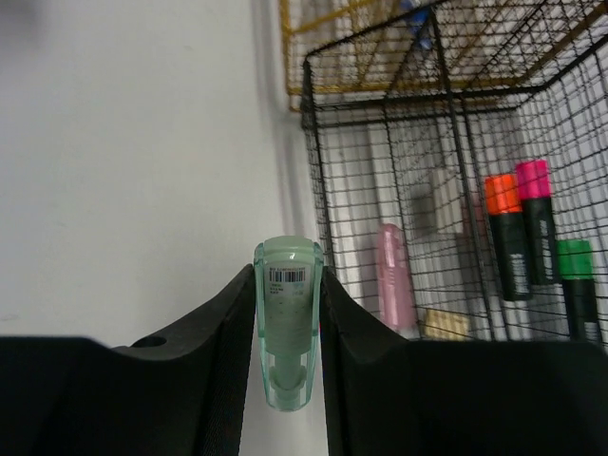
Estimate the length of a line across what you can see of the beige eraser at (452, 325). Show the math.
Actual size ≈ 3.6 cm
Opposite edges: (425, 322), (468, 328)
Apparent size = sqrt((468 - 425)^2 + (328 - 322)^2) = 43 px
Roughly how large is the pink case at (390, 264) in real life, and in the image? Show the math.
Actual size ≈ 8.5 cm
Opposite edges: (385, 225), (400, 329)
Apparent size = sqrt((400 - 385)^2 + (329 - 225)^2) = 105 px
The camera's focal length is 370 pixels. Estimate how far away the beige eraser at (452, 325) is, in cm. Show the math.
Distance = focal length * actual size / apparent size = 370 * 3.6 / 43 = 31.0 cm
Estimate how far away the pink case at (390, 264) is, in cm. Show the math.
Distance = focal length * actual size / apparent size = 370 * 8.5 / 105 = 30.0 cm
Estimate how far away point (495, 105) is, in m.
0.365
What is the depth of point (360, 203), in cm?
35.5
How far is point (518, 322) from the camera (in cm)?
33.7
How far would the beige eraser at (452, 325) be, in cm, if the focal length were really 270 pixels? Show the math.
Distance = focal length * actual size / apparent size = 270 * 3.6 / 43 = 22.6 cm
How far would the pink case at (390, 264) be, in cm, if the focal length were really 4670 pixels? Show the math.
Distance = focal length * actual size / apparent size = 4670 * 8.5 / 105 = 378.0 cm
